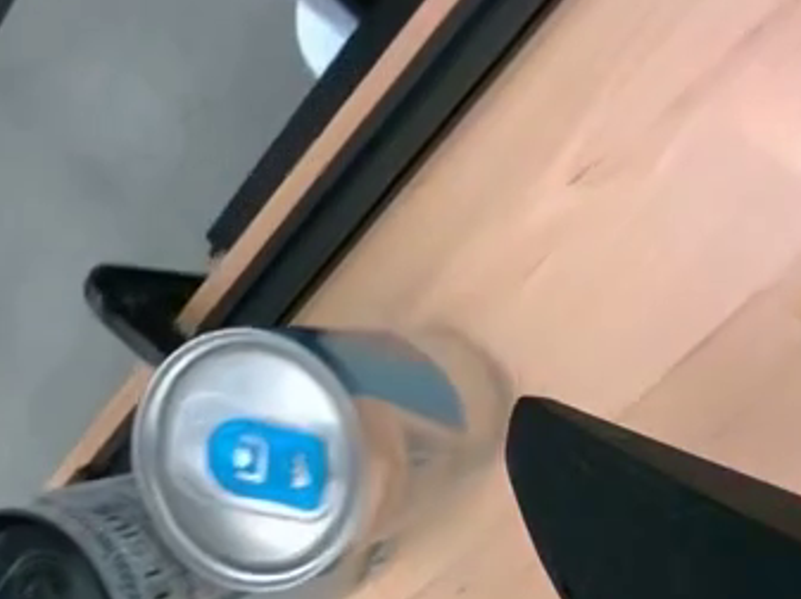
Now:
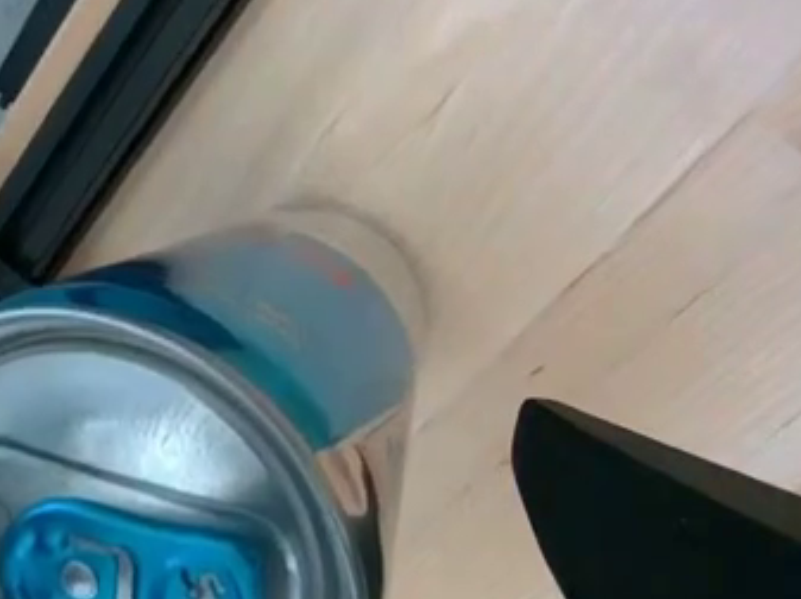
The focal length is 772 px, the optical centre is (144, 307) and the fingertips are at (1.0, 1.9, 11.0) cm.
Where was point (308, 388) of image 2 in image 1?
[356, 374]
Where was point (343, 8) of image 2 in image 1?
[465, 202]
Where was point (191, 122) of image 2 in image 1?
[351, 273]
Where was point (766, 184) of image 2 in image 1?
[776, 340]
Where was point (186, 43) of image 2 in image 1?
[350, 220]
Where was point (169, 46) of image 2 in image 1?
[338, 221]
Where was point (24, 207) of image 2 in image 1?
[230, 318]
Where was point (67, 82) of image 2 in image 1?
[270, 236]
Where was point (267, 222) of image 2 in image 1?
[390, 331]
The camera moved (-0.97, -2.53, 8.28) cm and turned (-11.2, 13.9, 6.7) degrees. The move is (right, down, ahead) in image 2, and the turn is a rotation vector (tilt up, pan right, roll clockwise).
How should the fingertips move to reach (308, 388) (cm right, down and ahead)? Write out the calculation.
Match in image 1: (356, 374)
Lens distortion: small
Corrected for the turn = (356, 374) rotated by (11.2, -13.9, -6.7) degrees = (161, 209)
Shift in y = 209 - 388 = -179 px
Pixels from centre = 209 - 307 = -98 px
Depth = (focal length · move down - pixels from centre · move ahead) / shift = (772 · (-2.53) - (-98) · 8.28) / (-179) = (-1953.16 - (-811.44)) / (-179) = -1141.72 / (-179) = 6.4 cm
Right of the camera = (x - centre x) · depth / focal length = (308 - 144) · 6.4 / 772 = 1.4 cm
Down from the camera = (y - centre y) · depth / focal length = (388 - 307) · 6.4 / 772 = 0.7 cm
From the fingertips = (right, down, depth) - fingertips = (1.4, 0.7, 6.4) - (1.0, 1.9, 11.0) = (0.4, -1.2, -4.6) cm
Is that point where the fingertips would close? no
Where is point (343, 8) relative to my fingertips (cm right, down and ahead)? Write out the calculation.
Match in image 1: (465, 202)
Lens distortion: small
Corrected for the turn = (465, 202) rotated by (11.2, -13.9, -6.7) degrees = (249, 28)
Shift in x = 249 - 343 = -94 px
Pixels from centre = 249 - 144 = 105 px
Depth = (focal length · move right - pixels from centre · move ahead) / shift = (772 · (-0.97) - 105 · 8.28) / (-94) = (-748.84 - 869.4) / (-94) = -1618.24 / (-94) = 17.2 cm
Right of the camera = (x - centre x) · depth / focal length = (343 - 144) · 17.2 / 772 = 4.4 cm
Down from the camera = (y - centre y) · depth / focal length = (8 - 307) · 17.2 / 772 = -6.7 cm
From the fingertips = (right, down, depth) - fingertips = (4.4, -6.7, 17.2) - (1.0, 1.9, 11.0) = (3.4, -8.6, 6.2) cm
Is that point where the fingertips would close? no
